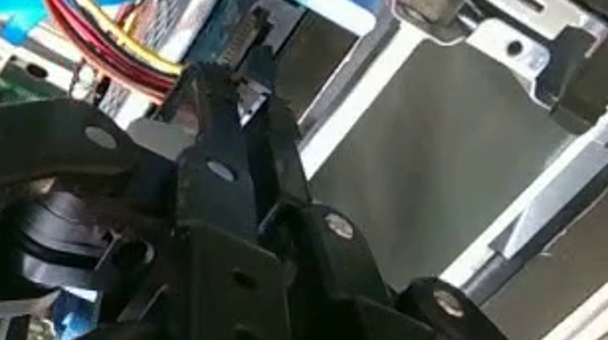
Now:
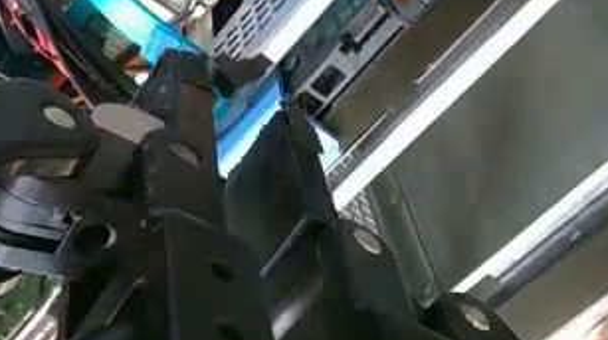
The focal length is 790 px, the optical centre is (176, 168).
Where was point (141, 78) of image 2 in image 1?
hidden
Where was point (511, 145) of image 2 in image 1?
[416, 205]
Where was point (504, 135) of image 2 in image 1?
[411, 193]
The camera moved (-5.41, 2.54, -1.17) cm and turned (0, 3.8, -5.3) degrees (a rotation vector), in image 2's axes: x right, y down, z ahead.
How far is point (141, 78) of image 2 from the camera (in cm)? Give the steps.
Match in image 1: hidden, so can't triangulate
Depth by eye ≈ 28.4 cm
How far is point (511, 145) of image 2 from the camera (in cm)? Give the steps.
Match in image 1: (416, 205)
Lens distortion: small
Corrected for the turn = (416, 205) rotated by (0, -3.8, 5.3) degrees = (356, 224)
Parallax in x = 356 - 511 = -155 px
Pixels from centre = 356 - 176 = 180 px
Depth = (focal length · move right - pixels from centre · move ahead) / parallax = (790 · (-5.41) - 180 · (-1.17)) / (-155) = (-4273.9 - (-210.6)) / (-155) = -4063.3 / (-155) = 26.2 cm
